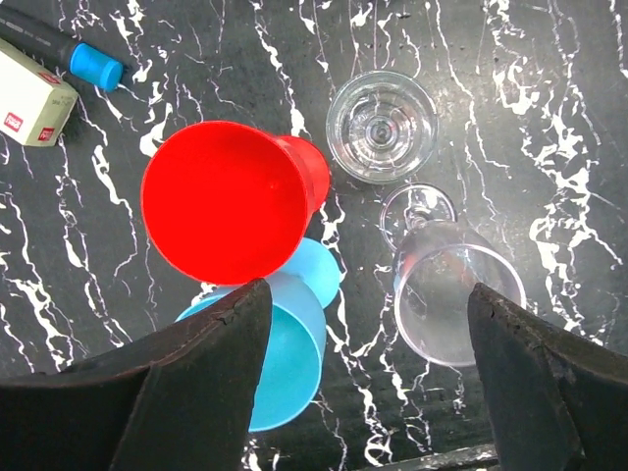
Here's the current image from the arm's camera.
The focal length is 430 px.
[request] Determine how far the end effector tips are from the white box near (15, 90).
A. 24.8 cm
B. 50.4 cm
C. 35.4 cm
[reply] C.
